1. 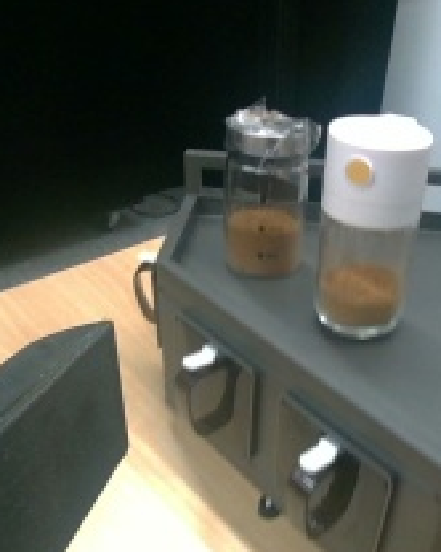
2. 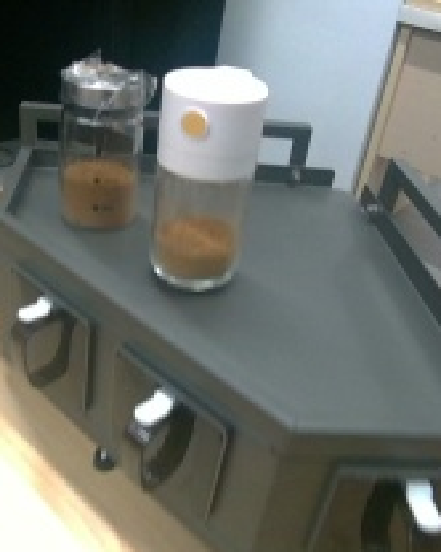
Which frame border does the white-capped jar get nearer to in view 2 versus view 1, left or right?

left

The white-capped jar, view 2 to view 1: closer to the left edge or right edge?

right edge

